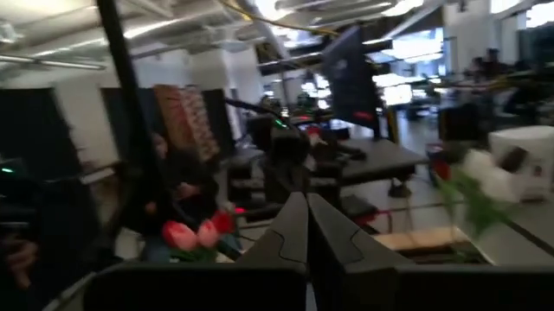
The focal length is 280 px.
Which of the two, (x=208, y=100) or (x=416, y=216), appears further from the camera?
(x=208, y=100)

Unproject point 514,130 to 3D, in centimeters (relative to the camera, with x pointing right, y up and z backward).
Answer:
(219.9, 24.7, -259.6)

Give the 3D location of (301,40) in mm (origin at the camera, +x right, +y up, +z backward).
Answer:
(410, 2114, -5090)

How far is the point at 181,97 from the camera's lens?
426.4 centimetres

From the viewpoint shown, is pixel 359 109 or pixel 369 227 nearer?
pixel 359 109

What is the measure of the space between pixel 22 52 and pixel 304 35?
14.273ft

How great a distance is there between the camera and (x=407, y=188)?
10.662ft

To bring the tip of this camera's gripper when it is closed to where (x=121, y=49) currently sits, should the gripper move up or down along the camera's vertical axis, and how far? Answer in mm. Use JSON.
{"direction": "up", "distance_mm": 252}

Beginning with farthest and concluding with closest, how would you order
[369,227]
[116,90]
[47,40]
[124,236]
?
[47,40] > [116,90] > [369,227] > [124,236]

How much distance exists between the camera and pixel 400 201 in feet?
9.828

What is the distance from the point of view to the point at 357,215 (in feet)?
7.077

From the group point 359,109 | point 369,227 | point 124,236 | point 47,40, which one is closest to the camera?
point 124,236

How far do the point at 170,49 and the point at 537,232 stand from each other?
17.392ft

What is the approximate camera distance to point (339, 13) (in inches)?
194.16

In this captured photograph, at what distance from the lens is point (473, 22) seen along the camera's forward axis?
4.586 m

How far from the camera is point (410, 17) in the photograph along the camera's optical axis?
5070mm

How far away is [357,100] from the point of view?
110.1 cm

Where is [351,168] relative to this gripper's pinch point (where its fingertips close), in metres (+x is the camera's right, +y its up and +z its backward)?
(0.268, -0.029, -0.966)

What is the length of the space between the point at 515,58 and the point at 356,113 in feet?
15.446

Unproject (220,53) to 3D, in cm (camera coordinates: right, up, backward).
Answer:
(-106.1, 186.8, -506.1)

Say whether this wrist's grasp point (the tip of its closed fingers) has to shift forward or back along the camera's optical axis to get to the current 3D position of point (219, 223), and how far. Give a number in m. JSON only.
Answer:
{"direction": "forward", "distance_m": 0.341}

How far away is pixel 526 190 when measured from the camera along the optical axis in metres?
2.492

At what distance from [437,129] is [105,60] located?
5481 millimetres

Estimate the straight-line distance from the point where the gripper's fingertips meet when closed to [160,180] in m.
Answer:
0.641

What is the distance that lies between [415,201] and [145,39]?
4.466 metres

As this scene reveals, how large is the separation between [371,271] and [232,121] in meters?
5.360

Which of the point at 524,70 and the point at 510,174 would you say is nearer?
the point at 510,174
